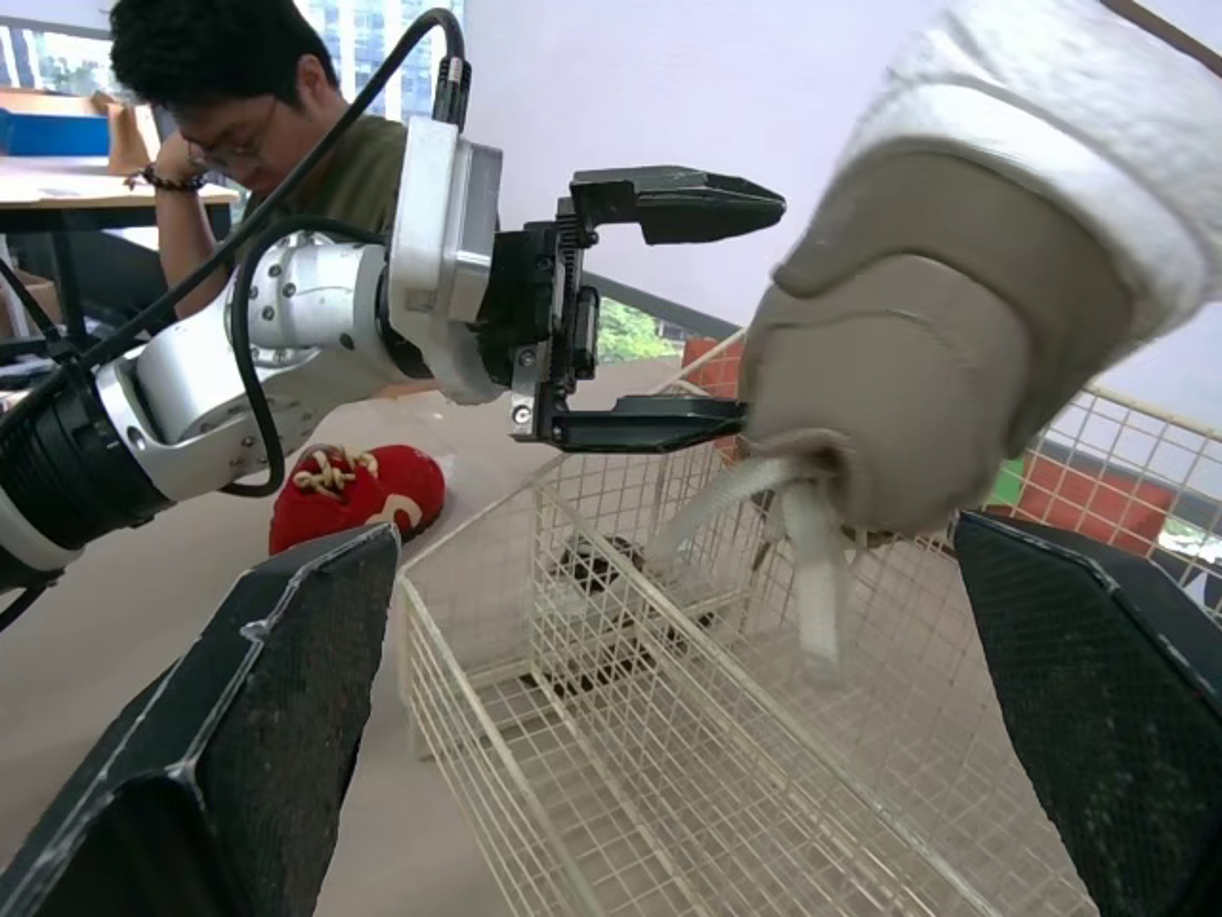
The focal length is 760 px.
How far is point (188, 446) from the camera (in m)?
0.274
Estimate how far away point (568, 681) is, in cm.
37.2
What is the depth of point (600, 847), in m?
0.301
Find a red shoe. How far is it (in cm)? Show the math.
Location: (337, 491)
Opposite edges: (275, 501), (444, 486)
Span in pixels = √((444 − 275)² + (501 − 486)²) = 170 px
Actual span ≈ 10.7 cm
Depth = focal length × actual span / span in pixels = 760 × 10.7 / 170 = 47.8 cm
